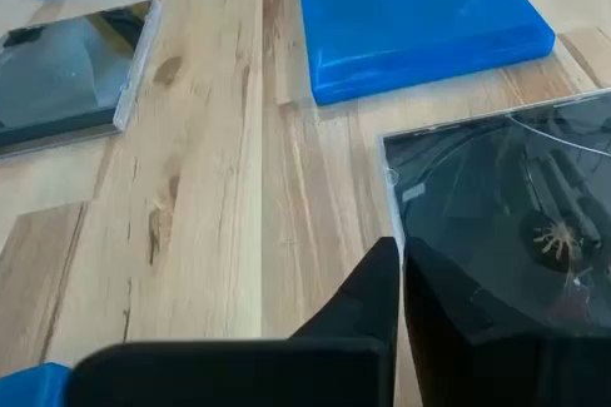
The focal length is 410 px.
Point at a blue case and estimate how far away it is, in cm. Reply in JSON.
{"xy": [416, 19], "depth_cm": 23.9}
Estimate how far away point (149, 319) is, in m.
0.164
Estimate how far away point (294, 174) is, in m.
0.199
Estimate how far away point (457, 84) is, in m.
0.221
